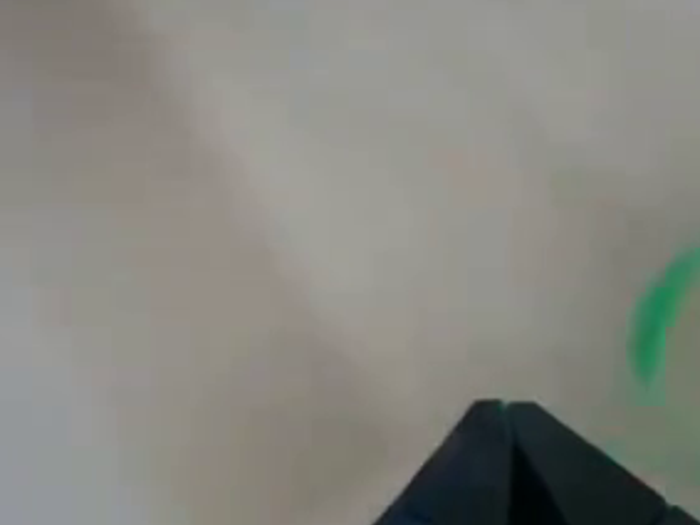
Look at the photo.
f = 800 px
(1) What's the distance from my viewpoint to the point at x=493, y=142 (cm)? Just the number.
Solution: 12.3
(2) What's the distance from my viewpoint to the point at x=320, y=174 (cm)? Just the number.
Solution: 13.1
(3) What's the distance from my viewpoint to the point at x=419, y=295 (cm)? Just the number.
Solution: 12.6
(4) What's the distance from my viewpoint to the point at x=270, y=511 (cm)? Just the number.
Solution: 13.4
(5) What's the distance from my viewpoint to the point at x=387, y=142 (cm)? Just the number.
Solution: 12.8
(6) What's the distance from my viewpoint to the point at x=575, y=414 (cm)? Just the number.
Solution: 11.9
